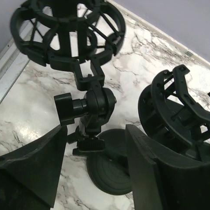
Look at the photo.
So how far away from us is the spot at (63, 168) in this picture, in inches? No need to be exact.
About 11 inches
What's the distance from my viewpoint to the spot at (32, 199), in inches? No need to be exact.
About 3 inches
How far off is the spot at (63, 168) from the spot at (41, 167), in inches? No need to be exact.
About 8 inches
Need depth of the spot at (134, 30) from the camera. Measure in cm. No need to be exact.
About 38 centimetres
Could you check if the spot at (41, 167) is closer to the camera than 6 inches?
Yes
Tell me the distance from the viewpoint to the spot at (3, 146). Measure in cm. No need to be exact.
About 25 centimetres
